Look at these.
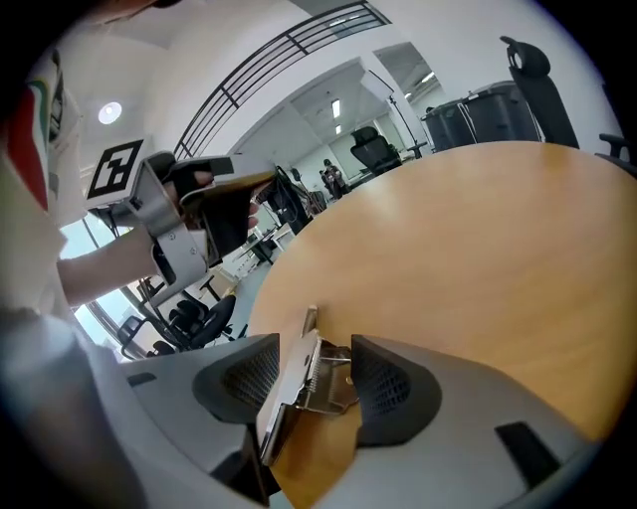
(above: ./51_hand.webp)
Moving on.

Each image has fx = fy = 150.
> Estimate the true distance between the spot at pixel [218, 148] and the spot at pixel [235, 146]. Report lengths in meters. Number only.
0.36
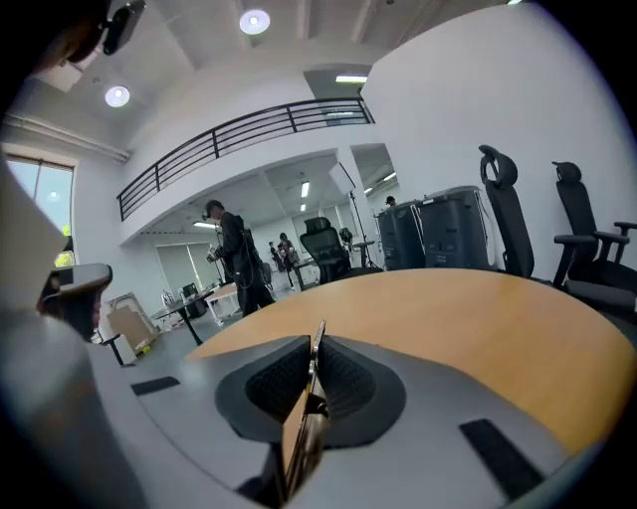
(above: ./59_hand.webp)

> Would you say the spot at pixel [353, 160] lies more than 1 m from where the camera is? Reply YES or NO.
YES
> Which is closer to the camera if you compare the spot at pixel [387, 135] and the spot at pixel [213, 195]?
spot at pixel [387, 135]
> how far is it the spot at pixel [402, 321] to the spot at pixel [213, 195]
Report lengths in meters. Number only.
3.85
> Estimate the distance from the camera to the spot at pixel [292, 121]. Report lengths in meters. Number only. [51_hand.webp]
2.77
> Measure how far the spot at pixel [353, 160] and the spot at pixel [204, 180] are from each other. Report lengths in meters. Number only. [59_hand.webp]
2.70
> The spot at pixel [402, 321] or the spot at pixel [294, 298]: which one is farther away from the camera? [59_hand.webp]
spot at pixel [294, 298]
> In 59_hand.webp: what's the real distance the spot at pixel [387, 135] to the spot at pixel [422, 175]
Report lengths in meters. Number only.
1.14
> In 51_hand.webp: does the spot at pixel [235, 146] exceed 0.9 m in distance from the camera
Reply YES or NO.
YES
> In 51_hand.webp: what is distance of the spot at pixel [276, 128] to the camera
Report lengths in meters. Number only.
2.73
